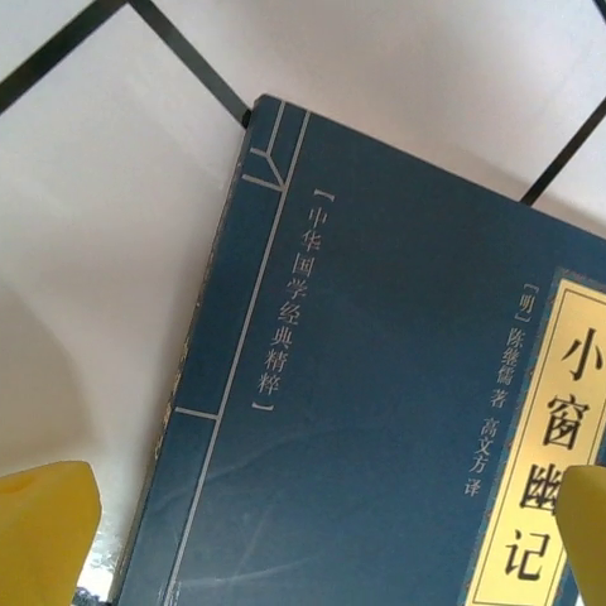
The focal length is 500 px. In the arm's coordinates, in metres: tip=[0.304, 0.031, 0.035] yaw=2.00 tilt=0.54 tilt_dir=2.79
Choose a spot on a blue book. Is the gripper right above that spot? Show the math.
Blue book: at (413, 346)
Where the gripper would land: (299, 455)
Error right in the picture ≈ 0.028 m
Error up in the picture ≈ 0.022 m
Picture right, in the arm's axes = (cos(yaw), sin(yaw)) = (cos(2.00), sin(2.00)) = (-0.416, 0.909)
Picture up, in the arm's axes = (-sin(yaw), cos(yaw)) = (-0.909, -0.416)
Move = error right × picture right + error up × picture up = 0.028 × (-0.416, 0.909) + 0.022 × (-0.909, -0.416) = (-0.032, 0.016) m
Target = tip + move = (0.304, 0.031) + (-0.032, 0.016) = (0.272, 0.047) m
Length of the move = √((-0.032)² + 0.016²) = 0.036 m
Lined up (within 0.02 m)? 0.036 ≥ 0.02, so no
